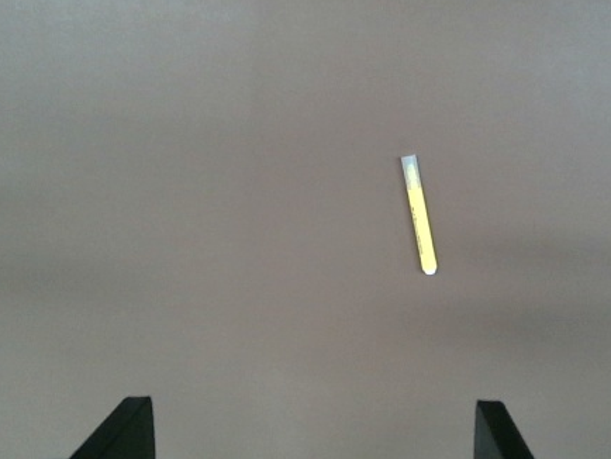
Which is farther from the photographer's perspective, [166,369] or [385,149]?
[166,369]

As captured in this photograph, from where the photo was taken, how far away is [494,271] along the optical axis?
591mm

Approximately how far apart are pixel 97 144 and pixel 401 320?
37.6cm

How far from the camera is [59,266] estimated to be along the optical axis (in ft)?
2.02

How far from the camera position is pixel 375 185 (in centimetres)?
57.6

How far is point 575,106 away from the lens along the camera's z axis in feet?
1.78

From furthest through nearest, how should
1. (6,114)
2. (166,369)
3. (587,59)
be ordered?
(166,369) → (6,114) → (587,59)

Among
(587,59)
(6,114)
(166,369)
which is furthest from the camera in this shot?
(166,369)

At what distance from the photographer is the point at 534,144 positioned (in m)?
0.56

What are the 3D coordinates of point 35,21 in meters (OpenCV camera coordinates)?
(-0.265, -0.206, 0.556)

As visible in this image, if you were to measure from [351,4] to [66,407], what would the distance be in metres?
0.55

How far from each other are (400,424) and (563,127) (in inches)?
15.19

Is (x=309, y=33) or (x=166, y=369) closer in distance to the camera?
(x=309, y=33)

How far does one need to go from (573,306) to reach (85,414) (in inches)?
22.66

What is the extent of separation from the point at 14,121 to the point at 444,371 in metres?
0.54

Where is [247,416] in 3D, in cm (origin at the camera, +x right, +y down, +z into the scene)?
(-6.7, 21.7, 64.9)

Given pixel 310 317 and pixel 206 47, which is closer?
pixel 206 47

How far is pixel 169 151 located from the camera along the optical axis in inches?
22.84

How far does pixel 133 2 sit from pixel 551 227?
493mm

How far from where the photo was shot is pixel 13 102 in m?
0.58

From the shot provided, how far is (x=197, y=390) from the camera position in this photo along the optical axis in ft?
2.11

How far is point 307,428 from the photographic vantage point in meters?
0.65

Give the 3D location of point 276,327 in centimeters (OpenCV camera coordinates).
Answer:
(-3.1, 10.9, 62.1)
